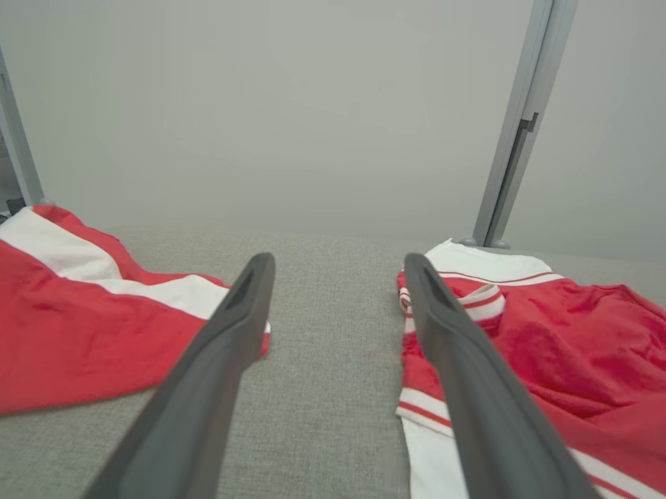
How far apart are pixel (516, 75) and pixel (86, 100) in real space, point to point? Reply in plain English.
Around 81 centimetres, point to point.

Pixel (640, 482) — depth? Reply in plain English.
It's roughly 16 centimetres from the lens.

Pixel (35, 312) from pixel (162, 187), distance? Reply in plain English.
Roughly 56 centimetres in a straight line.

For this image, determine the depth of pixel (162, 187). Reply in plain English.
Its depth is about 74 centimetres.

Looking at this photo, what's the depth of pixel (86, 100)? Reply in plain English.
I'd estimate 66 centimetres.

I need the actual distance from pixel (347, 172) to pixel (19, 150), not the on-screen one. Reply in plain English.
Roughly 73 centimetres in a straight line.

